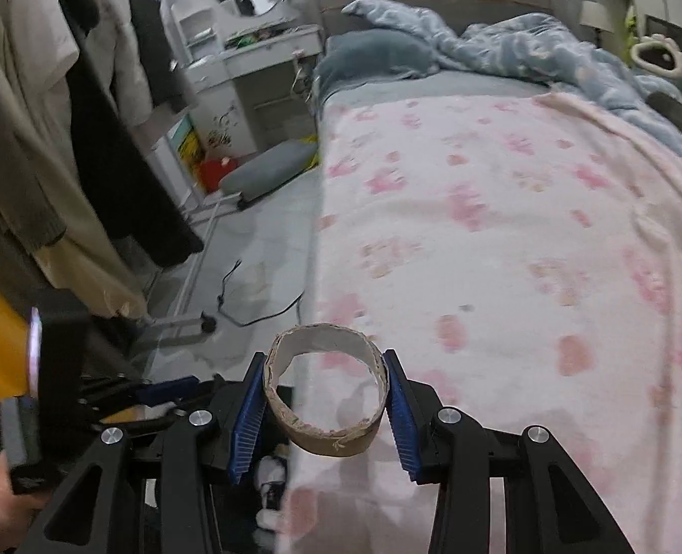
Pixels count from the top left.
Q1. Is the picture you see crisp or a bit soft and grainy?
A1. A bit soft and grainy

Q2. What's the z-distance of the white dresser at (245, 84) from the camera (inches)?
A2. The distance between the camera and the white dresser at (245, 84) comes out to 55.3 inches.

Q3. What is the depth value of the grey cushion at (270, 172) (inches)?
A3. Looking through the camera, the grey cushion at (270, 172) is about 51.7 inches away.

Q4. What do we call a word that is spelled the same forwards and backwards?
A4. A word that reads the same in both directions is called a palindrome.

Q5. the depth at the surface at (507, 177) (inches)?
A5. The surface at (507, 177) appears at a camera distance of 11.9 inches.

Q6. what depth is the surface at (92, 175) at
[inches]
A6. The depth of the surface at (92, 175) is 17.6 inches.

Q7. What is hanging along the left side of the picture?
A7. Clothes

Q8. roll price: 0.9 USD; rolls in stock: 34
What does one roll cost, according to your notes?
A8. 0.9 USD

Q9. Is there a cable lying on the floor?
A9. Yes, there is

